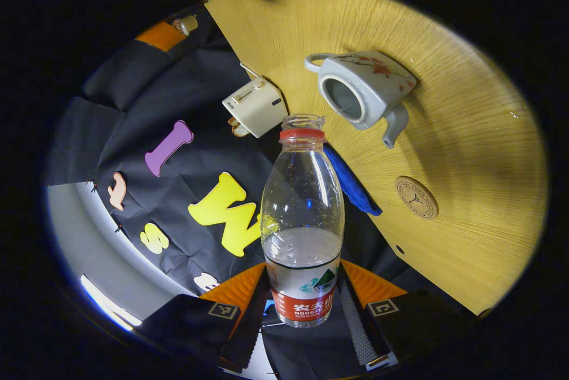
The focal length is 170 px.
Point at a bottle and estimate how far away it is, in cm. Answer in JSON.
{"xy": [302, 199], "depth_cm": 9.6}
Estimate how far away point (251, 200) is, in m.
0.607
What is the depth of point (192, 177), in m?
0.592
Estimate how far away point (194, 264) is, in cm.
68.5
